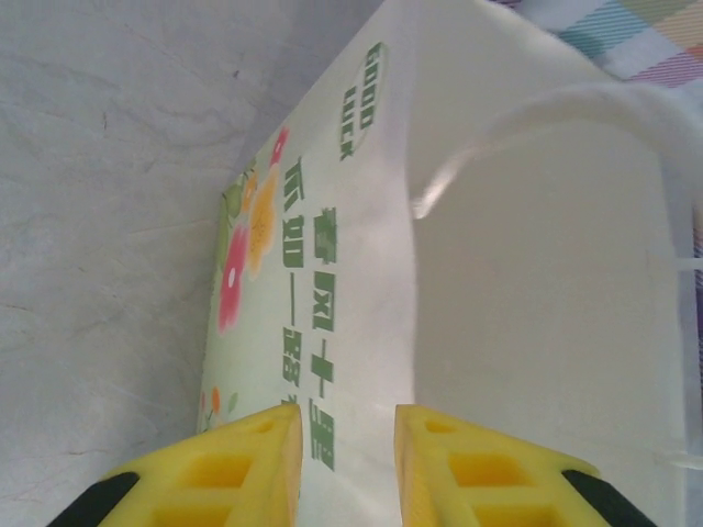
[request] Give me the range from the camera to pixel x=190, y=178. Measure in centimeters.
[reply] about 33.9 cm
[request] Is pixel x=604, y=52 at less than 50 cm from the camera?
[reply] nope
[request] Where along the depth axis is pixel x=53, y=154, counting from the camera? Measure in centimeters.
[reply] about 29.6 cm
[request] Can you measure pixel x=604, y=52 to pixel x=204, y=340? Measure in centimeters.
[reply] about 67.1 cm
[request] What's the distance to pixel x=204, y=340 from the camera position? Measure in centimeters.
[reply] about 33.2 cm
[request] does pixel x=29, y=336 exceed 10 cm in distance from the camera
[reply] yep
